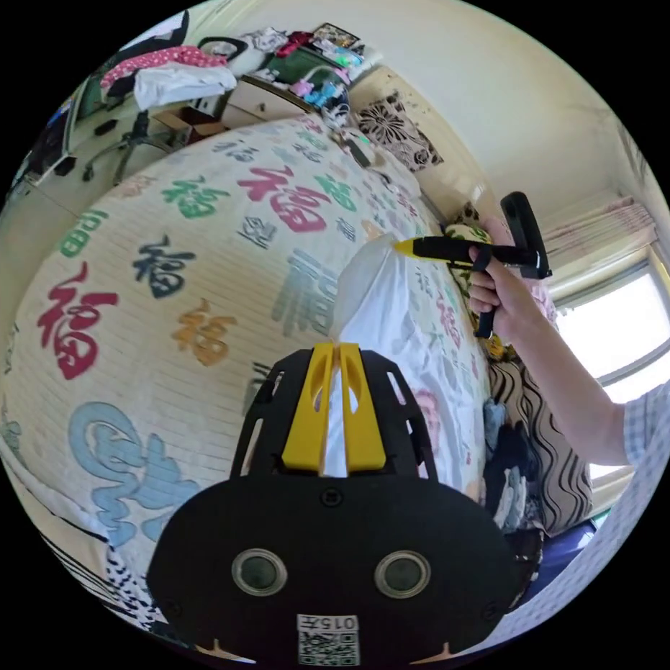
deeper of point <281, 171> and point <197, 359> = Point <281, 171>.
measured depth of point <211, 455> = 17.1 cm.
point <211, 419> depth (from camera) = 18.5 cm.
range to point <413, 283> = 60.0 cm.
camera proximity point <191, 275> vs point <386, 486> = Point <386, 486>.
